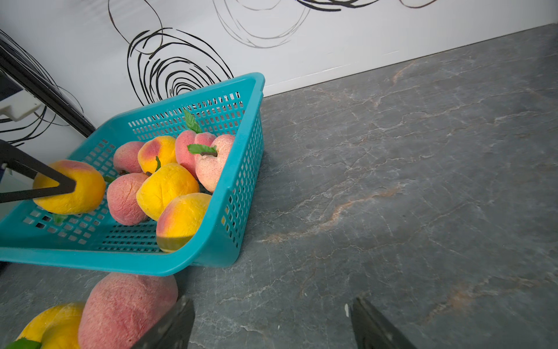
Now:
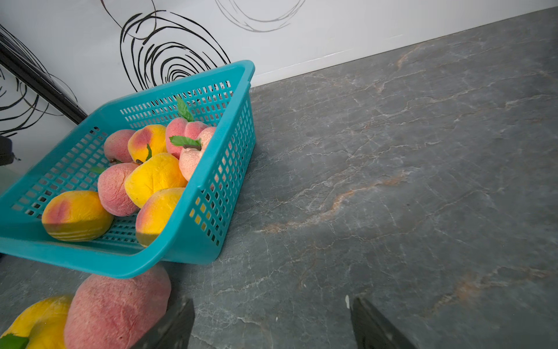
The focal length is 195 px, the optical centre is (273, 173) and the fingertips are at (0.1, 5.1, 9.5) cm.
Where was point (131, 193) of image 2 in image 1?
[142, 203]
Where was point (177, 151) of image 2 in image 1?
[186, 161]
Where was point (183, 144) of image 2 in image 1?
[200, 151]
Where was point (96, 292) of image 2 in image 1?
[109, 295]
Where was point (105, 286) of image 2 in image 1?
[118, 289]
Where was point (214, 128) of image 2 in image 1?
[229, 135]
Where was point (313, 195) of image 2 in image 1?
[313, 206]
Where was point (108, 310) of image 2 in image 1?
[119, 313]
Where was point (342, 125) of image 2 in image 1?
[340, 138]
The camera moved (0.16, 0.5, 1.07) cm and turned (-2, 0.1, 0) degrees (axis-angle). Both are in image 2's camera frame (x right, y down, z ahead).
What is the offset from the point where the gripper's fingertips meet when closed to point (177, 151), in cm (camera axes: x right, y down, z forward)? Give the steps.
Same point in image 1: (186, 161)
Lens distortion: small
Without the rotation = (186, 161) rotated by (2, -0.1, 0) degrees = (185, 154)
Disparity in x = 185 - 177 = 8 px, too small to triangulate
Estimated depth: about 28.8 cm
Right of the camera: about -14.1 cm
Down from the camera: about -3.0 cm
From the fingertips = (right, down, depth) - fingertips = (-14.1, -3.0, 28.8) - (0.1, 5.1, 9.5) = (-14.2, -8.1, 19.3) cm
Between the fingers? no
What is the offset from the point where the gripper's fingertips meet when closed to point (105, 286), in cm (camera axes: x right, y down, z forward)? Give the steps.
Same point in image 1: (118, 289)
Lens distortion: small, but non-square pixels can throw off triangulation
Estimated depth: about 16.6 cm
Right of the camera: about -14.3 cm
Down from the camera: about 8.9 cm
From the fingertips = (right, down, depth) - fingertips = (-14.3, 8.9, 16.6) - (0.1, 5.1, 9.5) = (-14.4, 3.8, 7.1) cm
Between the fingers? no
